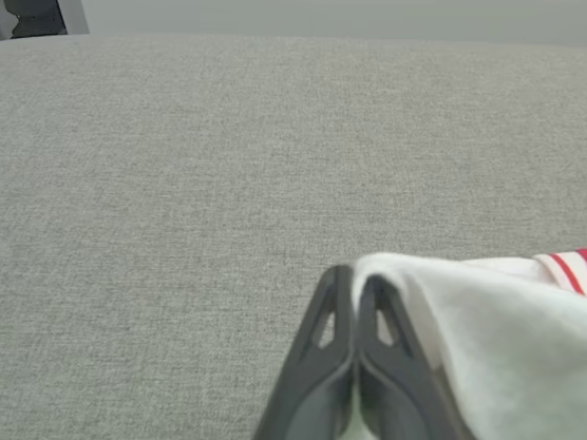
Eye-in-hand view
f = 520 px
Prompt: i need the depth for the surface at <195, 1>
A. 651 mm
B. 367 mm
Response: A.

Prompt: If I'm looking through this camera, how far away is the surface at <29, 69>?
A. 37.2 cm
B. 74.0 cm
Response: A.

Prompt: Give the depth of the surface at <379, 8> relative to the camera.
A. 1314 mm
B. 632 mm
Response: B.

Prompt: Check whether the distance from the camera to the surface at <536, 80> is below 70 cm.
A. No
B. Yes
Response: B.

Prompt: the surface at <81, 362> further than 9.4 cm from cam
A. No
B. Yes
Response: B.

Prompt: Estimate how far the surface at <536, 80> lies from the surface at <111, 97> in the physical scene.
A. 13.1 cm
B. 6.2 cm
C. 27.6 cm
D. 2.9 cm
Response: C.

